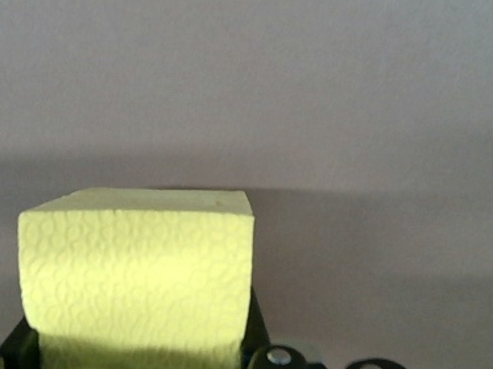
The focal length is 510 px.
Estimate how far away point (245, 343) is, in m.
0.122
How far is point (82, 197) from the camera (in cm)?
15.8
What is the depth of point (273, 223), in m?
0.207
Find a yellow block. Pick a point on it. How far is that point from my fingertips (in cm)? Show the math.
Where the fingertips would meet: pixel (147, 308), depth ≈ 16.4 cm
Yellow block: pixel (135, 276), depth ≈ 11.9 cm
Forward = object depth - fingertip depth = 11.9 - 16.4 = -4.5 cm
Right of the fingertips ≈ 0.0 cm
Down from the fingertips ≈ -2.4 cm
Straight-line distance = √(forward² + right² + down²) = √((-4.5)² + 0.0² + (-2.4)²) = 5.1 cm
